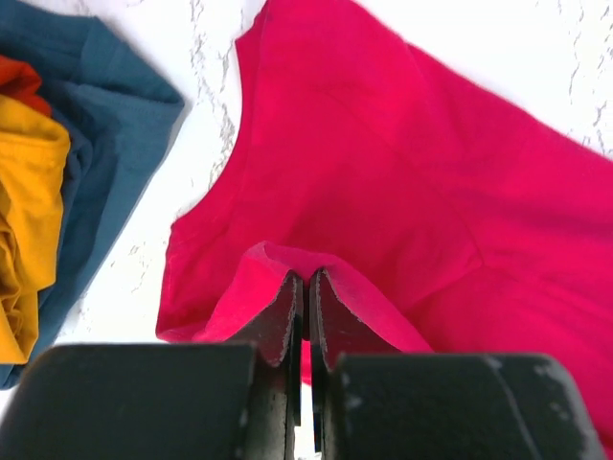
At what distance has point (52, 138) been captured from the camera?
0.228 m

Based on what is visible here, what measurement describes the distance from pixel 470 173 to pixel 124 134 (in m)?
0.249

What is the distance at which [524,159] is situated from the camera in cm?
26.9

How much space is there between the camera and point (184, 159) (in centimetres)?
28.6

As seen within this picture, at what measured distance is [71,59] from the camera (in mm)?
274

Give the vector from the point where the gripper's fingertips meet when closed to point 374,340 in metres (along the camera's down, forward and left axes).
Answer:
(0.005, -0.068, -0.015)

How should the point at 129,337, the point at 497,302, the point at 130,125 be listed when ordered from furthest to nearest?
1. the point at 129,337
2. the point at 497,302
3. the point at 130,125

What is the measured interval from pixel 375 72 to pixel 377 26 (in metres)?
0.031

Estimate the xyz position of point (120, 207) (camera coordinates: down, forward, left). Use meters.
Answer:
(-0.018, 0.286, 0.147)

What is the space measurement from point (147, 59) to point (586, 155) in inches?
12.90

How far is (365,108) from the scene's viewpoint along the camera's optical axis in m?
0.265

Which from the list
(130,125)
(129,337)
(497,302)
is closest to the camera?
(130,125)

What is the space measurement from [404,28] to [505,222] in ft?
0.520

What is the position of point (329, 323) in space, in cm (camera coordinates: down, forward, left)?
(2.2, 9.1, -0.4)

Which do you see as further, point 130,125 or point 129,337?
point 129,337

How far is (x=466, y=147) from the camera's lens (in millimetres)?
267

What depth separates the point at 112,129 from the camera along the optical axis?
0.262 meters

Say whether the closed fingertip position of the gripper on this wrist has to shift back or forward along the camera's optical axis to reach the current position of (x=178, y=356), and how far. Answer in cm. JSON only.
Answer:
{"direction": "back", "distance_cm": 11.6}

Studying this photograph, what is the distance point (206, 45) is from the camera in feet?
0.897

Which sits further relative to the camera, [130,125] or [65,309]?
[65,309]

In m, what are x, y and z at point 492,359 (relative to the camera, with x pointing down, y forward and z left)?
(0.012, 0.033, -0.016)

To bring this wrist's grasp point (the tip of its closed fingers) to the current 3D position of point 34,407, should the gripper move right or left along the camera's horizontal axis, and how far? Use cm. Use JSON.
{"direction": "left", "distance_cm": 2.1}

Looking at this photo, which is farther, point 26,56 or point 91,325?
point 91,325

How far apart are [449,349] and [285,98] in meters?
0.225

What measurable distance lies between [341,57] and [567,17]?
159mm

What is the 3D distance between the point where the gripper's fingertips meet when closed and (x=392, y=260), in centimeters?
14.9

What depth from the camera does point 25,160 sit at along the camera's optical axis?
21.7 centimetres
